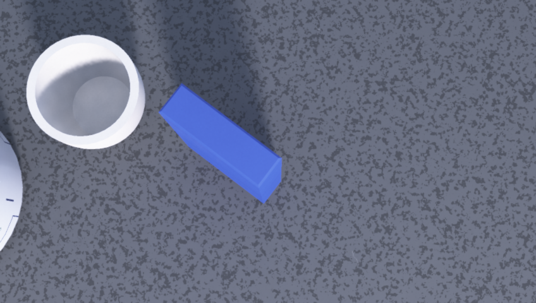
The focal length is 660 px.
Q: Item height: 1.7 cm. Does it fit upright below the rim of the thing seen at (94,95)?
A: yes
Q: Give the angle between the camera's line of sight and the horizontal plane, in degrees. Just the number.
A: 82
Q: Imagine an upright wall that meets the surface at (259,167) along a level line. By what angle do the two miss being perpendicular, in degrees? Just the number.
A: 0
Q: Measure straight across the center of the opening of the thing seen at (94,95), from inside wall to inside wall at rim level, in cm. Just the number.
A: 4.0
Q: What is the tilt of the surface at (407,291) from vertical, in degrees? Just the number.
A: 90
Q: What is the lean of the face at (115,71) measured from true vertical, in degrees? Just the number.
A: 20
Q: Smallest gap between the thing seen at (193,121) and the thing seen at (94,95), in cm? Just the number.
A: 2.1
